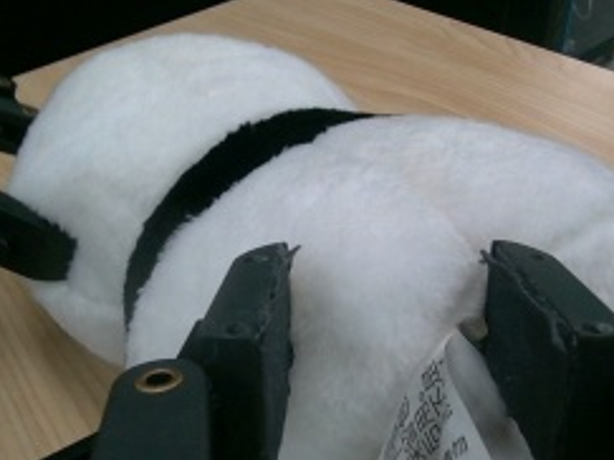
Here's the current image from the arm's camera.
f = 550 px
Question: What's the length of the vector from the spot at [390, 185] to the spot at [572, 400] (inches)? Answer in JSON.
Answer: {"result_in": 2.6}

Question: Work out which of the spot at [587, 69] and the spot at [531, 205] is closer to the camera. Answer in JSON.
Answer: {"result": "spot at [531, 205]"}

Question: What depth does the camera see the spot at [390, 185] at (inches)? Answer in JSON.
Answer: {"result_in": 4.9}

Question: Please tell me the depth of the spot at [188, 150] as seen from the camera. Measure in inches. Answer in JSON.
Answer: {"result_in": 6.5}

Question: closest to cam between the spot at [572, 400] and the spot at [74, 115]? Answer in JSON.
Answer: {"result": "spot at [572, 400]"}

